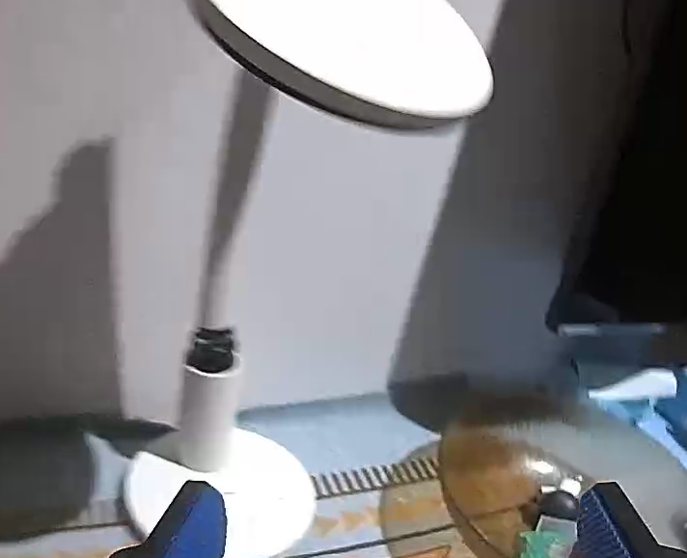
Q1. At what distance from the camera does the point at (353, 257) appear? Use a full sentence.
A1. Seen from the camera, the point at (353, 257) lies at a depth of 53.2 cm.

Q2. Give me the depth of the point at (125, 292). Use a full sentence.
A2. Measured from the camera, the point at (125, 292) is 46.2 cm away.

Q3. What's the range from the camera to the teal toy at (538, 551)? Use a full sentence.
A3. The depth of the teal toy at (538, 551) is 43.0 cm.

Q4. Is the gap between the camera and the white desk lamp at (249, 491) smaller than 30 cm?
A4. No.

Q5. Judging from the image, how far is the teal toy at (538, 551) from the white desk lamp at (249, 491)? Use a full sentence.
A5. The distance separating the teal toy at (538, 551) and the white desk lamp at (249, 491) is roughly 24.5 cm.

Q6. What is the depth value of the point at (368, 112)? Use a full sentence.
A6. The point at (368, 112) lies at roughly 22.7 cm from the camera.

